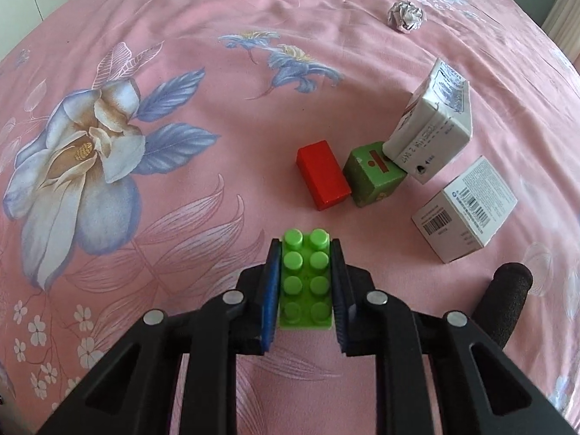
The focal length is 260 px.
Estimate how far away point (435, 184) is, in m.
0.182
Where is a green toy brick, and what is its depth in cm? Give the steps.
Location: (372, 176)
Endpoints: (364, 145), (384, 197)
Size in the image = sqrt((384 - 364)^2 + (197 - 145)^2) = 56 px
Actual size: about 3.6 cm
Depth = focal length * actual size / size in the image = 260 * 3.6 / 56 = 16.7 cm
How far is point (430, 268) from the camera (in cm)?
15.0
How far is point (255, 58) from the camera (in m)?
0.228
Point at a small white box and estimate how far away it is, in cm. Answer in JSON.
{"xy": [463, 216], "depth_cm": 12.8}
